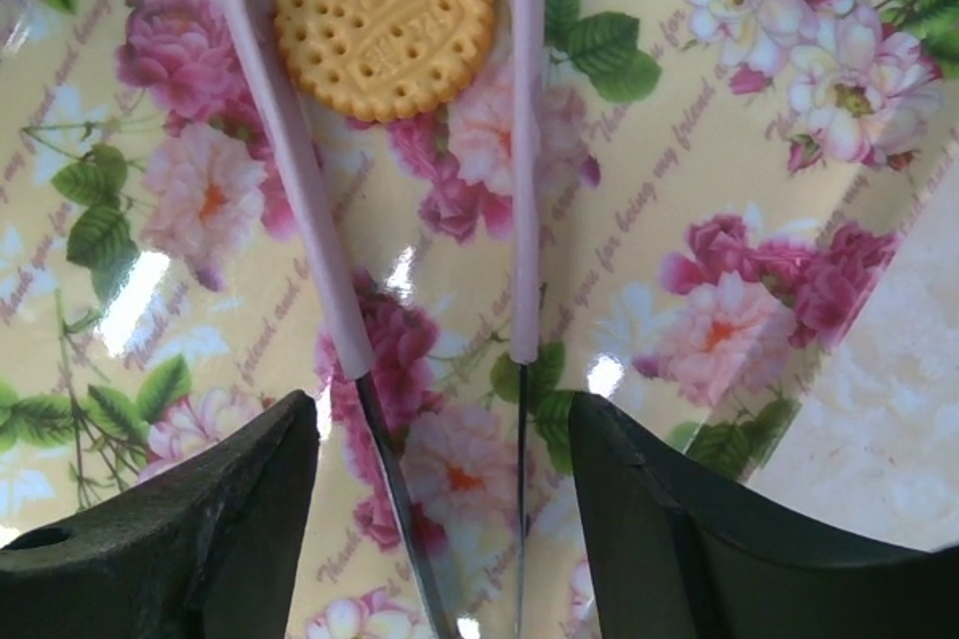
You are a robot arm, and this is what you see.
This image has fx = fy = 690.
Name the horizontal side of the gripper, as seen in the picture, where the floral tray near (x=53, y=321) is.
Answer:
left
Picture the gripper moving 0.06 m forward the way it points: would its fingertips end up past the floral tray near (x=53, y=321)?
Answer:
yes
